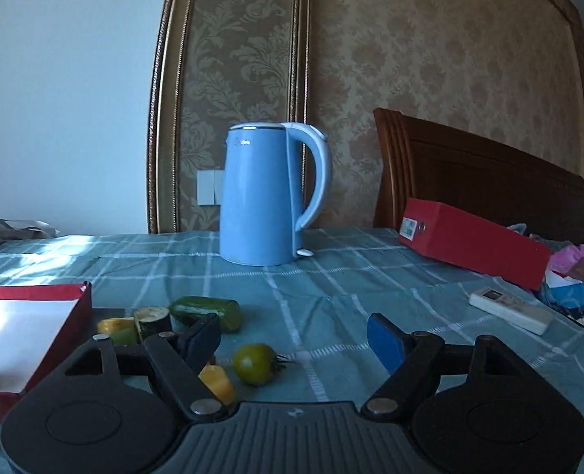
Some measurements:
distance from camera to the surface at (287, 152)? Roughly is fine. Tell me briefly.
Answer: It's about 0.47 meters away.
distance from camera to the surface at (298, 356)? Roughly is fine. Tell me briefly.
Answer: It's about 0.26 meters away.
distance from camera to the surface at (173, 244)? Roughly is fine. Tell me briefly.
Answer: It's about 0.58 meters away.
distance from camera to the surface at (294, 370)? Roughly is fine. Tell me briefly.
Answer: It's about 0.23 meters away.
distance from camera to the surface at (482, 184)? Roughly is fine. Tell me briefly.
Answer: It's about 0.94 meters away.
distance from camera to the surface at (181, 221)? Roughly is fine. Tell me briefly.
Answer: It's about 0.75 meters away.
What's the range from the camera to the surface at (45, 225)? Roughly is fine. Tell me briefly.
Answer: The surface at (45, 225) sits about 0.56 meters away.
